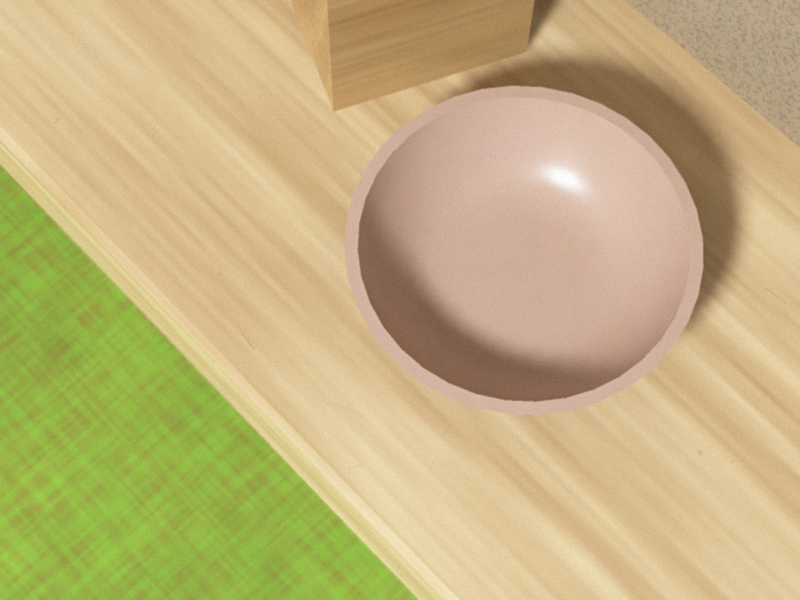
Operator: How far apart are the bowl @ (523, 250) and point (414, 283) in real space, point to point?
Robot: They're about 0.028 m apart.
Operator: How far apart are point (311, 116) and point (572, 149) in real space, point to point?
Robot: They're about 0.066 m apart.
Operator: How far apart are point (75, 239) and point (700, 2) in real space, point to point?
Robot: They're about 0.167 m apart.
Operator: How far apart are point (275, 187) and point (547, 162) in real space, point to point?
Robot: They're about 0.066 m apart.
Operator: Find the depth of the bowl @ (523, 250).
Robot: 0.407 m, roughly.
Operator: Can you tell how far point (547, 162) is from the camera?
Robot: It's roughly 0.410 m from the lens.
